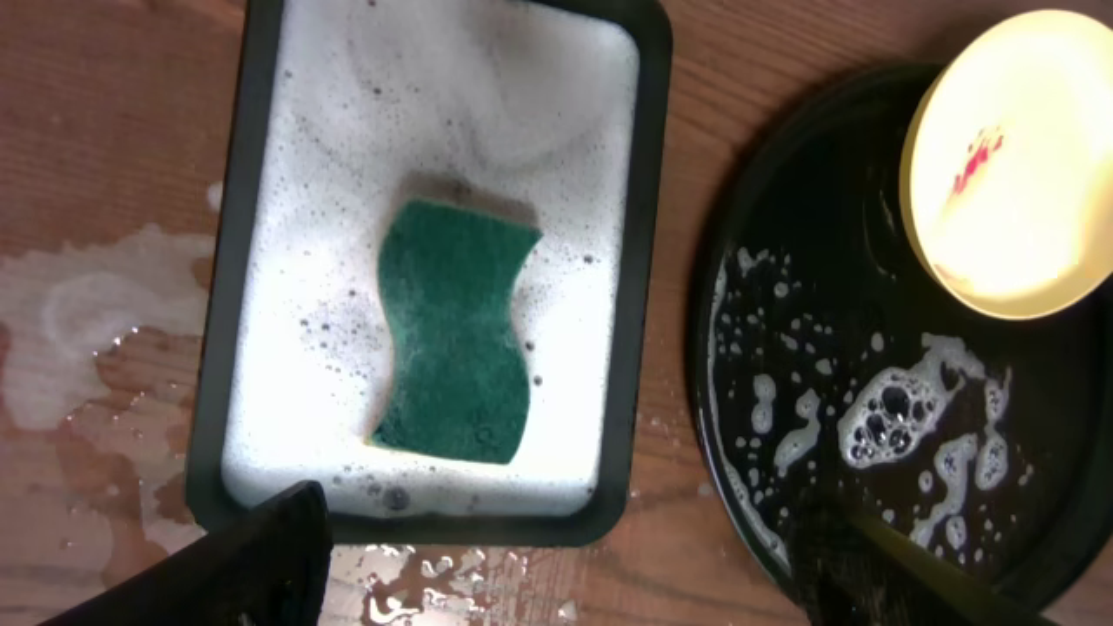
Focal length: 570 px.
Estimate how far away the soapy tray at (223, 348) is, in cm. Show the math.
Actual span ≈ 20.2 cm
Edge pixels: (217, 243), (648, 287)
Span in pixels = sqrt((648 - 217)^2 + (287 - 243)^2) = 433 px
Depth = focal length * actual span / span in pixels = 570 * 20.2 / 433 = 26.6 cm
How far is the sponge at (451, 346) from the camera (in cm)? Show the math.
Actual span ≈ 11.1 cm
Edge pixels: (444, 456), (461, 210)
Span in pixels = sqrt((461 - 444)^2 + (456 - 210)^2) = 247 px
Depth = focal length * actual span / span in pixels = 570 * 11.1 / 247 = 25.6 cm
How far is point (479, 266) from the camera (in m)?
0.26
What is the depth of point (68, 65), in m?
0.24
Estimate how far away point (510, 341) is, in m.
0.27
